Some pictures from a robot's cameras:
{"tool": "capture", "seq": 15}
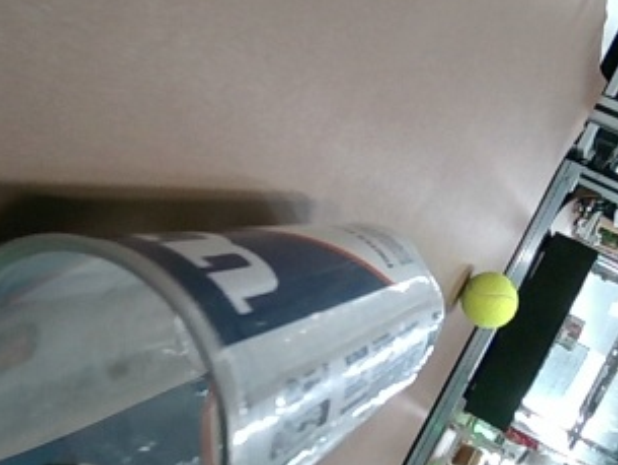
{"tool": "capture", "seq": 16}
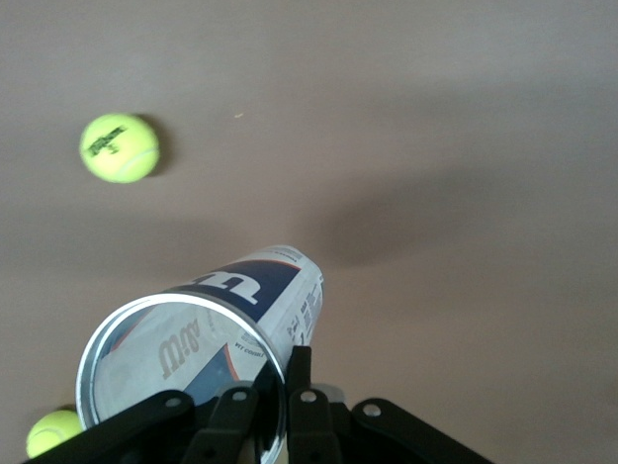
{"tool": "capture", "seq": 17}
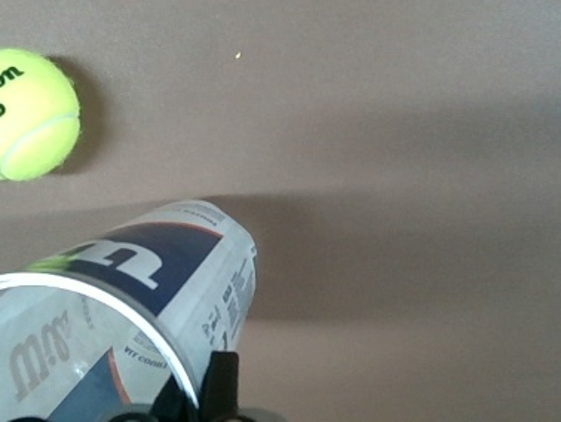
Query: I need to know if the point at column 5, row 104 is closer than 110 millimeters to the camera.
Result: No.
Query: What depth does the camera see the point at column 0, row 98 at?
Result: 262 millimeters, roughly.
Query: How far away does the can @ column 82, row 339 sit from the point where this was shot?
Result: Approximately 208 millimeters.
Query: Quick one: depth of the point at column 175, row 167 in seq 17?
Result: About 332 millimeters from the camera.
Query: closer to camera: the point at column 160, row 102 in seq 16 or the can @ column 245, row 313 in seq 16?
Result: It looks like the can @ column 245, row 313 in seq 16 is nearer.
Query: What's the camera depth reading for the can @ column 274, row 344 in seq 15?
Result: Depth: 168 millimeters.
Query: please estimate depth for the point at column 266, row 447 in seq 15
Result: Estimated at 161 millimeters.
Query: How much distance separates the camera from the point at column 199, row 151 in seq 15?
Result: Looks like 231 millimeters.
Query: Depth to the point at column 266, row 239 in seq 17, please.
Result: Roughly 342 millimeters.
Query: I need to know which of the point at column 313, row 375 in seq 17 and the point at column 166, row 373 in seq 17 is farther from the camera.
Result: Looks like the point at column 313, row 375 in seq 17.
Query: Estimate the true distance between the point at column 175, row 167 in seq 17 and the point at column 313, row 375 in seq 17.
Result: approx 153 millimeters
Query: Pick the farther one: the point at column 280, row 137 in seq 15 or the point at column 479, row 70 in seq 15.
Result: The point at column 479, row 70 in seq 15, it's more distant.
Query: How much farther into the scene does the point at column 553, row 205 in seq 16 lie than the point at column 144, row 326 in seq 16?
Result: The point at column 553, row 205 in seq 16 is farther by 289 millimeters.
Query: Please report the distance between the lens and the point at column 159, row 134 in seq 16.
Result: Depth: 423 millimeters.
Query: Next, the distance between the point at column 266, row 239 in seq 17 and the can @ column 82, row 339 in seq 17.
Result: I'd say 152 millimeters.
